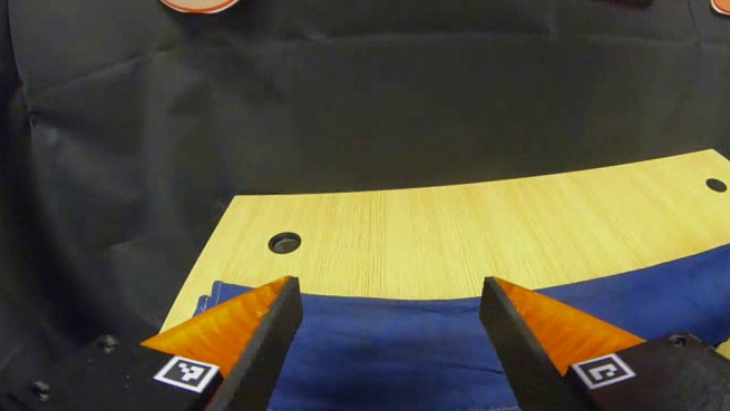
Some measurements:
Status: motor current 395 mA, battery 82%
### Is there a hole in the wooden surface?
Yes, the wooden surface has round holes in it.

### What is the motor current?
395 mA

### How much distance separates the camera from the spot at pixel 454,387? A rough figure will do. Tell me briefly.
The camera is 0.35 m from the spot at pixel 454,387.

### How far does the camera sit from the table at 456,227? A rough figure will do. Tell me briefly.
I'd estimate 0.58 m.

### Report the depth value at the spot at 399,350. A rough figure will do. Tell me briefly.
Approximately 0.40 m.

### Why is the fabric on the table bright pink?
The fabric on the table is not pink; it is dark blue.

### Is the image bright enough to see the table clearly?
Yes, the lighting is good enough to see the table clearly.

